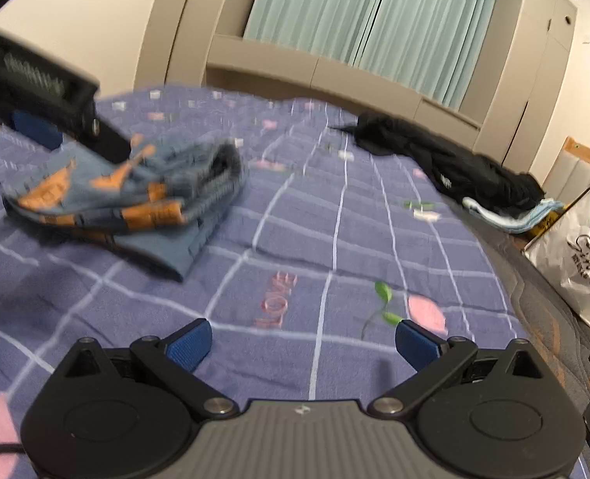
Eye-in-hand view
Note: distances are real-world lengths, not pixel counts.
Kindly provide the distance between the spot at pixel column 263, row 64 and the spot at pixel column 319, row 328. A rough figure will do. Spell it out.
One thousand eight hundred twenty-three millimetres
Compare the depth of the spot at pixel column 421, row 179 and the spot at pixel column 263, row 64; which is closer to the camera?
The spot at pixel column 421, row 179
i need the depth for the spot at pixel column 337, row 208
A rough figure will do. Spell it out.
Three hundred thirty-three millimetres
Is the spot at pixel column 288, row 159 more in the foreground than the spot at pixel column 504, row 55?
Yes
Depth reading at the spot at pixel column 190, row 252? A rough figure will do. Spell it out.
One hundred ninety-two millimetres
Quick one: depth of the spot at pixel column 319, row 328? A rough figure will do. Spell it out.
One hundred seventy-three millimetres
